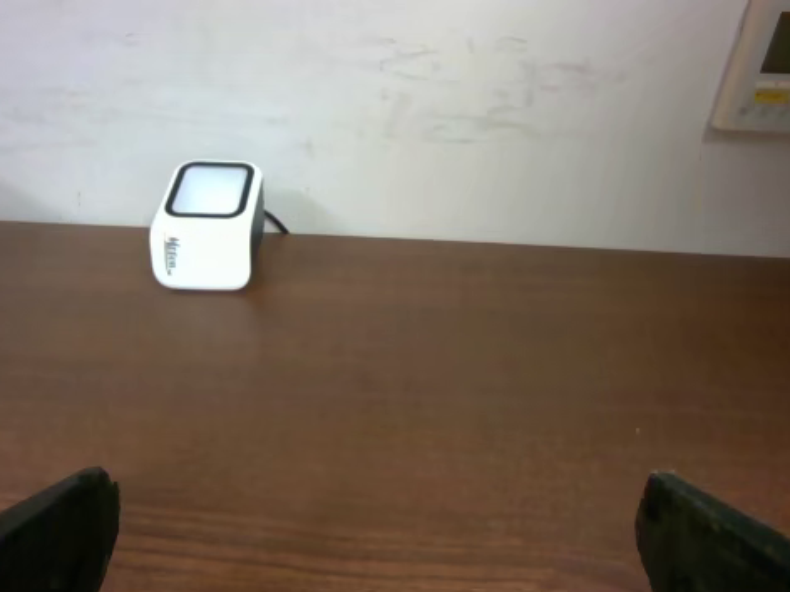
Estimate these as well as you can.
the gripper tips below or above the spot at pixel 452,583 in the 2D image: above
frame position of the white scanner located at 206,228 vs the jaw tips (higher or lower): higher
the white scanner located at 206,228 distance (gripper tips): 0.426 metres
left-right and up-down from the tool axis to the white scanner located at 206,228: 0.152 metres to the left / 0.071 metres down
